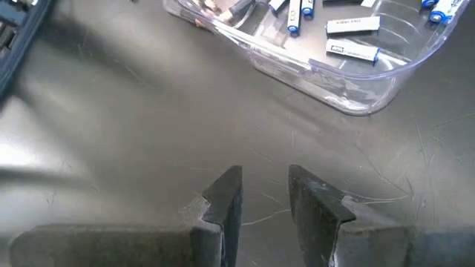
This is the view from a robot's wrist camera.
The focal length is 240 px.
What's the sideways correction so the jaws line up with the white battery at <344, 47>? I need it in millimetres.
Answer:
Right 78 millimetres.
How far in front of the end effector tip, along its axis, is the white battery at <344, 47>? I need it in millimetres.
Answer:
127 millimetres.
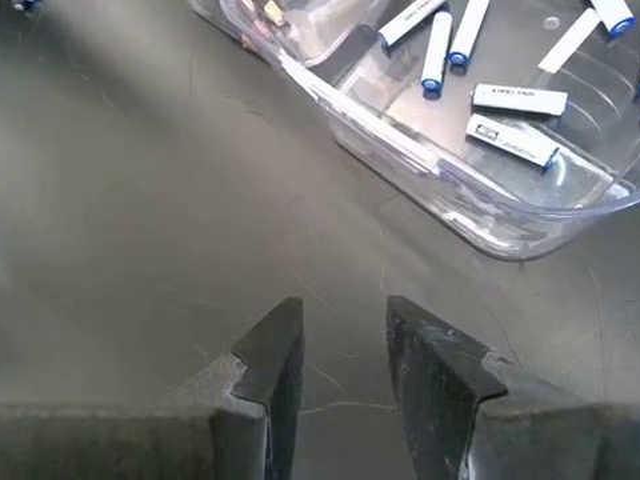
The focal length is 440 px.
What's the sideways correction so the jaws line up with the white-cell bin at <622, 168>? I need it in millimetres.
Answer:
Right 136 millimetres.
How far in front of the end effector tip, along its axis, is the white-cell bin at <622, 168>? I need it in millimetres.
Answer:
101 millimetres.
